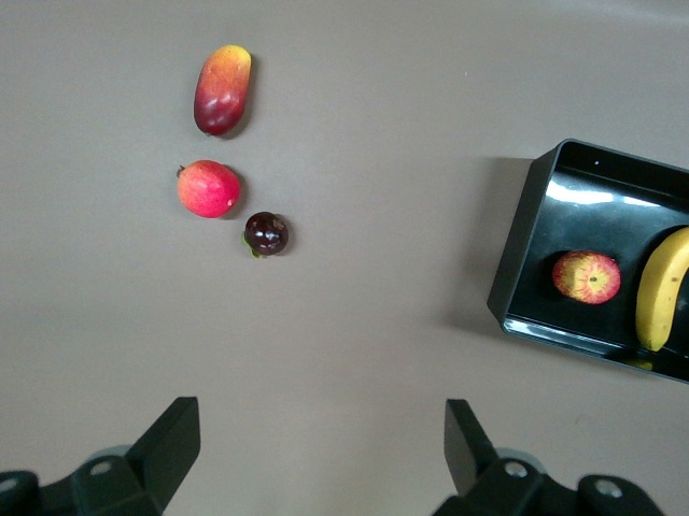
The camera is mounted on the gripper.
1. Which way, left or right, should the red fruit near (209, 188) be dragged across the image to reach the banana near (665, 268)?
Right.
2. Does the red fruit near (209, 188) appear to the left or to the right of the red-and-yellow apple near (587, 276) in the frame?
Left.
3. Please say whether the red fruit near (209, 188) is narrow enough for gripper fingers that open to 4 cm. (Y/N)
N.
